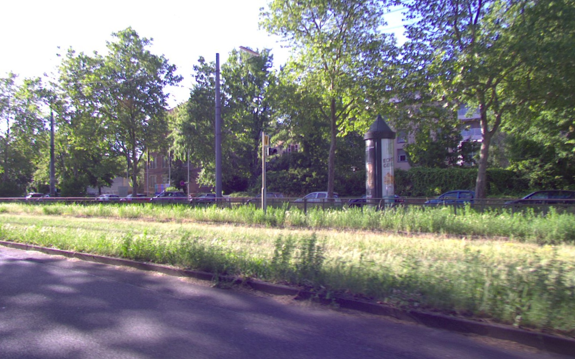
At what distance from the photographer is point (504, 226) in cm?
1032

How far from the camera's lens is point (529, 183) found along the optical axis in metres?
35.5

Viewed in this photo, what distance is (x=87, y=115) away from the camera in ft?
129

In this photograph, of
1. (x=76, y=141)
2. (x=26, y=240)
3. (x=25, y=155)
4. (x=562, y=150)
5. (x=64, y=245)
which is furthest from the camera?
(x=25, y=155)

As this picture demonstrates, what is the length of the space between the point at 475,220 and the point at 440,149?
35.7 metres

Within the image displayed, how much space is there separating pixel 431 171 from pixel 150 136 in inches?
1039

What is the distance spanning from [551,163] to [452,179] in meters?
7.72

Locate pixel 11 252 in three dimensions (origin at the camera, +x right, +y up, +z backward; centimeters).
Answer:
(-670, -171, -922)

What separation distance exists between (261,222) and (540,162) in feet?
101

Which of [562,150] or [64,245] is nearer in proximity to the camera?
[64,245]

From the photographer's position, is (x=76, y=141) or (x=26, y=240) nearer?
(x=26, y=240)

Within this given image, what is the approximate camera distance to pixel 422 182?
38.3m

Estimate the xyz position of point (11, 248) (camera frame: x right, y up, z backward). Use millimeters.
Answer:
(-6983, -1701, -9616)

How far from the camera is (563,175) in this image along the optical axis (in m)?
35.2

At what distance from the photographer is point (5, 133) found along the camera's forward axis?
52.0 meters

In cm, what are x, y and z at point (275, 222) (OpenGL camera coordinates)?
(-43, -147, -1406)

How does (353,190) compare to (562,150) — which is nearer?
(562,150)

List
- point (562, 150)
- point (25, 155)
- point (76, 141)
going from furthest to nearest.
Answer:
point (25, 155) > point (76, 141) > point (562, 150)

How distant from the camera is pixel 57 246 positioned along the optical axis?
8646 mm

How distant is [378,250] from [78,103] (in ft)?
124

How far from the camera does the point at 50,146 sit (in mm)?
56237

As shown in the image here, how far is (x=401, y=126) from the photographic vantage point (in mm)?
25156

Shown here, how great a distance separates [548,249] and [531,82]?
1686 centimetres
